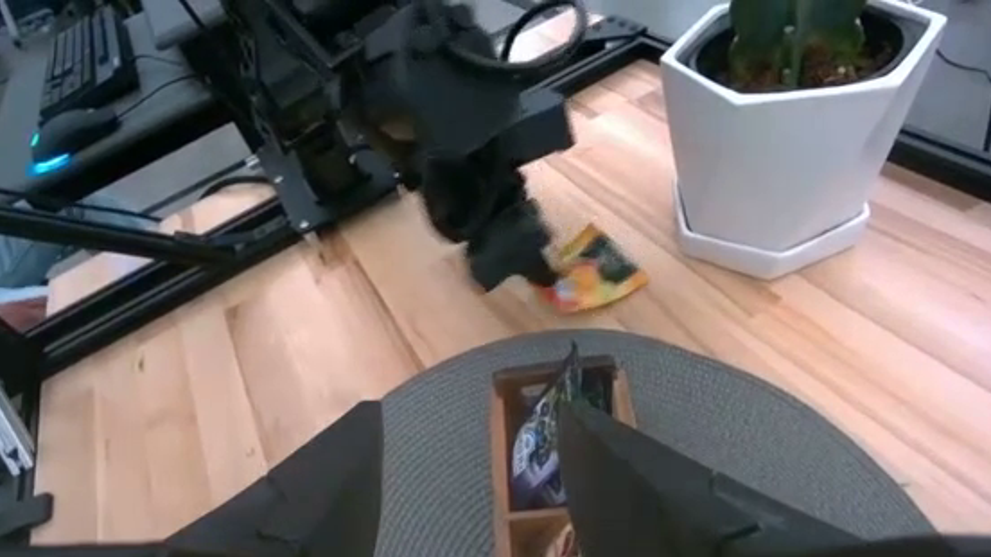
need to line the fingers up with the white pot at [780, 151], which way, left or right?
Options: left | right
right
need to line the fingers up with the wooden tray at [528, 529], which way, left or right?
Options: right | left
right
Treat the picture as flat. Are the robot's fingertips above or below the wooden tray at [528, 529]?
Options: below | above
above
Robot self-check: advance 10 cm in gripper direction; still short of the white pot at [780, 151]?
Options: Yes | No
Yes
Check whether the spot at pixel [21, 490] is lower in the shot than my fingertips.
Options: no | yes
yes
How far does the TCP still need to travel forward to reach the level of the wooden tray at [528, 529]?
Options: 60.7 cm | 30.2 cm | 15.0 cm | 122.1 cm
15.0 cm
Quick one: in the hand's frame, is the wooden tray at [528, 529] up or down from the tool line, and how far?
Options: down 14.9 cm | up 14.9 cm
down 14.9 cm
